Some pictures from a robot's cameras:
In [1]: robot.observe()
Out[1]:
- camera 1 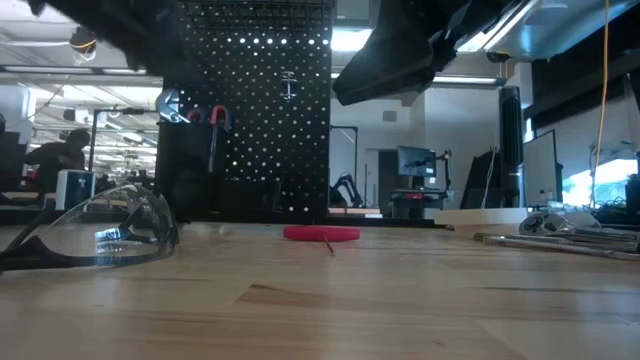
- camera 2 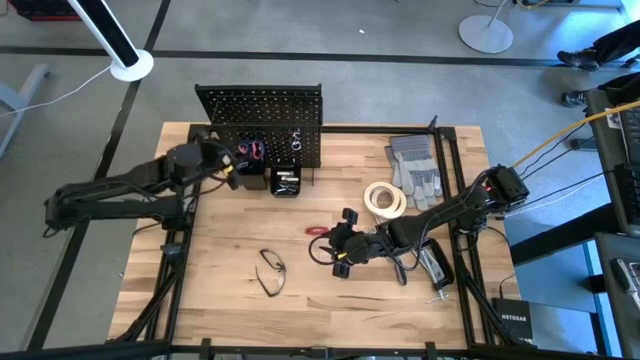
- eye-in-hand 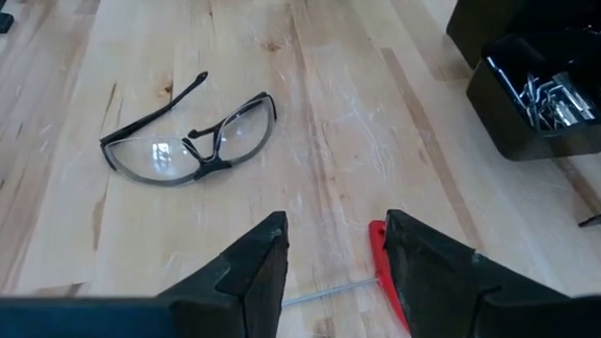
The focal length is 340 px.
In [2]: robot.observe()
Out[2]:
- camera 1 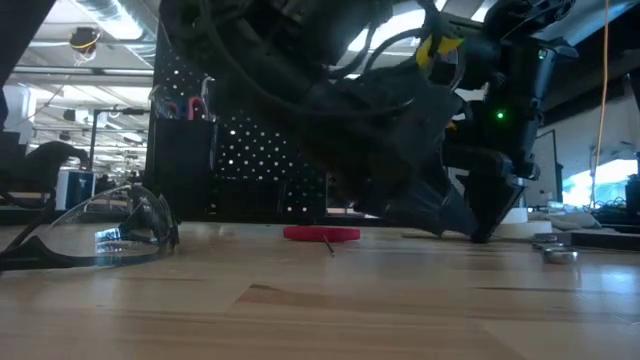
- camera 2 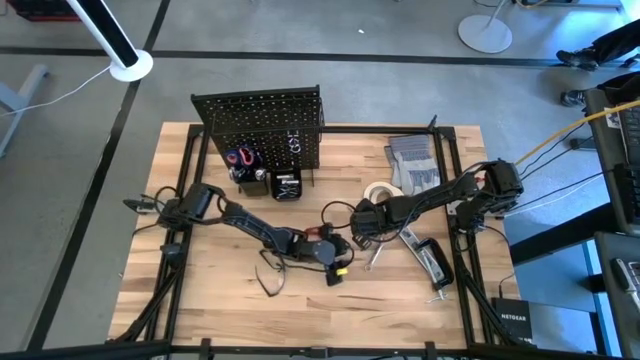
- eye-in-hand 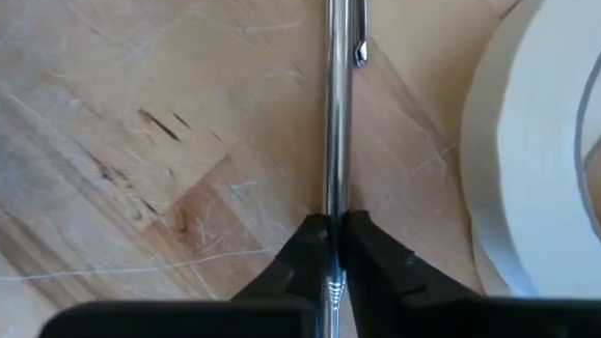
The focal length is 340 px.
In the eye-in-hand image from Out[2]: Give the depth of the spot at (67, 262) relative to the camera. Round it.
Maybe 10 centimeters.
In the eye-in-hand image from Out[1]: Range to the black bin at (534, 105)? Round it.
I'd estimate 26 centimeters.
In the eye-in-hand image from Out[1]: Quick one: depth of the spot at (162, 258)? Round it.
23 centimeters from the camera.
